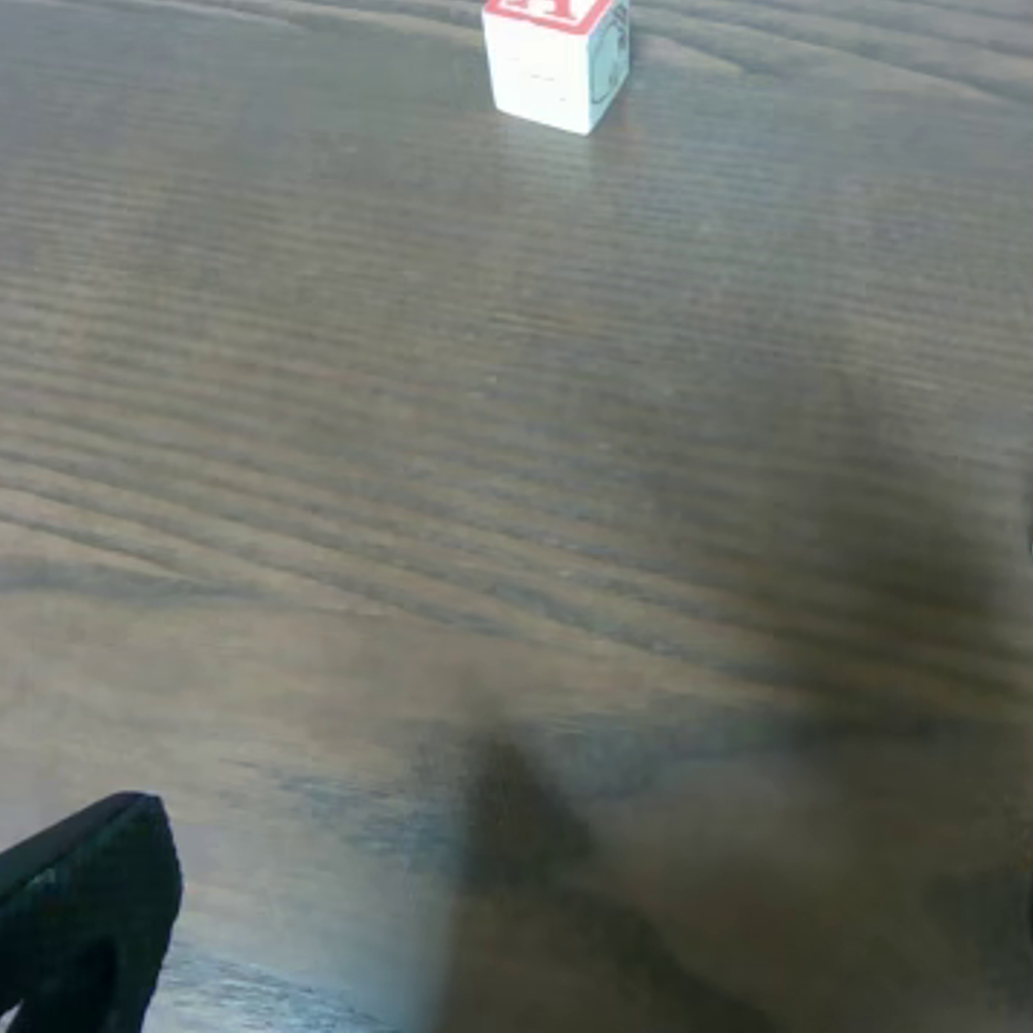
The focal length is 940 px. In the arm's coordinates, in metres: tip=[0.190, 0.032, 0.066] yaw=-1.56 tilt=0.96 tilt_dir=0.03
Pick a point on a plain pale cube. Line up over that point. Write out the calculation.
Plain pale cube: at (561, 41)
Going straight down, the gripper lands at: (598, 925)
Offset right in the picture ≈ -0.011 m
Offset up in the picture ≈ 0.202 m
Picture right, in the arm's axes = (cos(yaw), sin(yaw)) = (cos(-1.56), sin(-1.56)) = (0.011, -1.000)
Picture up, in the arm's axes = (-sin(yaw), cos(yaw)) = (1.000, 0.011)
Move = offset right × picture right + offset up × picture up = -0.011 × (0.011, -1.000) + 0.202 × (1.000, 0.011) = (0.202, 0.013) m
Goal = tip + move = (0.190, 0.032) + (0.202, 0.013) = (0.392, 0.045) m
Length of the move = √(0.202² + 0.013²) = 0.202 m
Lined up before the move (within 0.02 m)? 0.202 ≥ 0.02, so no
